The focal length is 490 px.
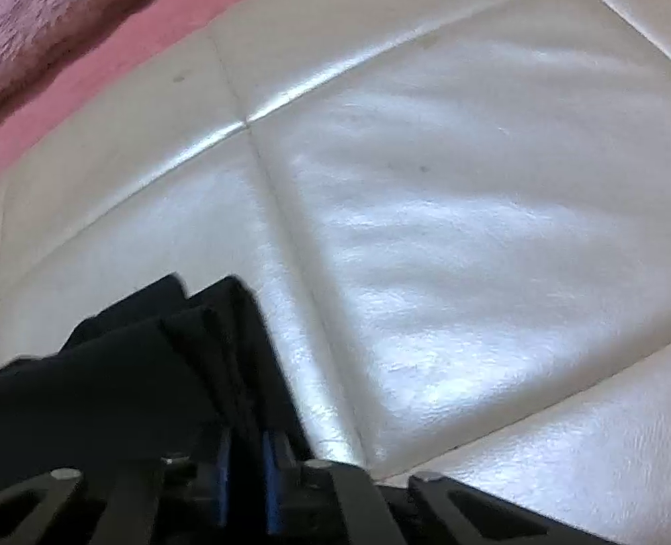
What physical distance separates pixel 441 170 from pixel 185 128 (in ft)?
0.491

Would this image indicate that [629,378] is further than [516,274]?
No

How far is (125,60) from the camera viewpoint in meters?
0.349

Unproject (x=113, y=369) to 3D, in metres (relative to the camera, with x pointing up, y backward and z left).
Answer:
(-0.035, -0.170, 0.081)

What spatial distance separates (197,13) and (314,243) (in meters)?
0.251

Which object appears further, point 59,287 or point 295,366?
point 59,287

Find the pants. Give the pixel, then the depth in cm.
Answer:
(96, 378), 17.1 cm

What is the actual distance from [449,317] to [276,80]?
16.1 centimetres

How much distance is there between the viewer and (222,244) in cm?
21.7

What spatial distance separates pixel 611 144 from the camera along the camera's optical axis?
0.172 metres

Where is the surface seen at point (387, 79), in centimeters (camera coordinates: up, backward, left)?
(9.1, -22.6, -2.7)

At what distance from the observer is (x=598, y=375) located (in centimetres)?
14.1

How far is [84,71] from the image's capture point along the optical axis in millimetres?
363

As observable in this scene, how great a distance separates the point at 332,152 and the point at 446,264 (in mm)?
76

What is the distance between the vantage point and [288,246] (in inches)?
8.01

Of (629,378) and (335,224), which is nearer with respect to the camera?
(629,378)

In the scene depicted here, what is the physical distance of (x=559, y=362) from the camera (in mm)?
147

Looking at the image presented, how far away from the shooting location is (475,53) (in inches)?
8.46
